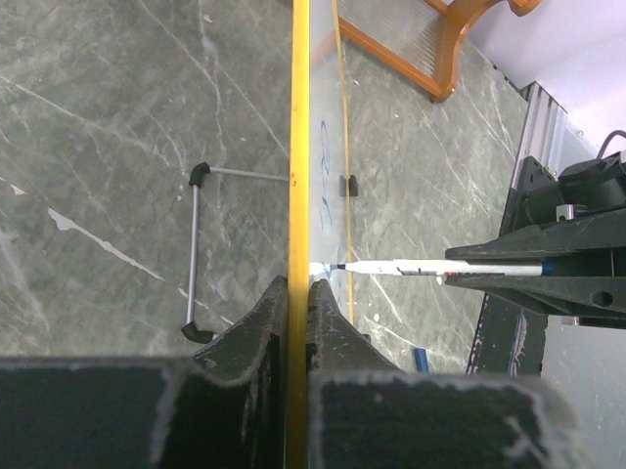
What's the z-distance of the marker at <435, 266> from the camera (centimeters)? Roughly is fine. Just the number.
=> 26
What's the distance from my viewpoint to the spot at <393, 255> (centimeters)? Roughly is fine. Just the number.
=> 47
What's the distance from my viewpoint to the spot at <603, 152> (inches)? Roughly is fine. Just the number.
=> 32
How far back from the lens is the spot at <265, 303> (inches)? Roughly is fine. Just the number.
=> 5
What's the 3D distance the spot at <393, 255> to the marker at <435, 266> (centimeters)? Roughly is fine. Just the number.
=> 22
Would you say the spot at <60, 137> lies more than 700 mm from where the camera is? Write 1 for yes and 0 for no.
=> 0
